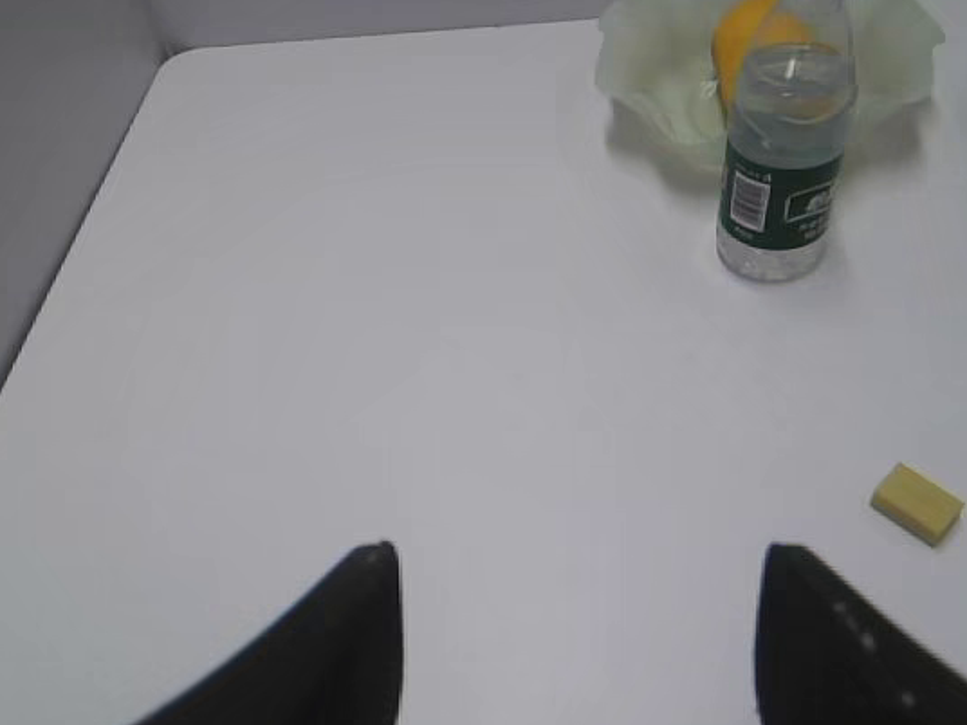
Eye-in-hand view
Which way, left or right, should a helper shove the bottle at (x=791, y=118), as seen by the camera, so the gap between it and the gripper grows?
right
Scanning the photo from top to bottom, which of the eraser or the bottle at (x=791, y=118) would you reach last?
the eraser
